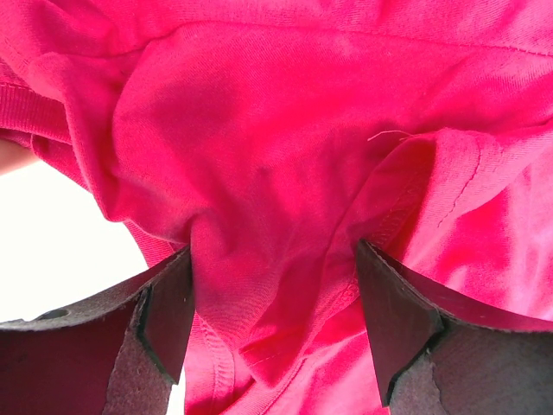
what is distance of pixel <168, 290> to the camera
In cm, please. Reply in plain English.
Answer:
Estimated at 10.5 cm.
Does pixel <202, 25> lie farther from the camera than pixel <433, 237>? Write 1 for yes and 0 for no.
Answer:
0
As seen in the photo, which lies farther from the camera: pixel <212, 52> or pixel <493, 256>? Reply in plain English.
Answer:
Pixel <493, 256> is the farther one.
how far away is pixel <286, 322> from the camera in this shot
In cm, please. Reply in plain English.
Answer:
14.4 cm, roughly.
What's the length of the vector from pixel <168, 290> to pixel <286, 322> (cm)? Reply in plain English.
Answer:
About 5.8 cm.
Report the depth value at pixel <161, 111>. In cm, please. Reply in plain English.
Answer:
Maybe 11.7 cm.
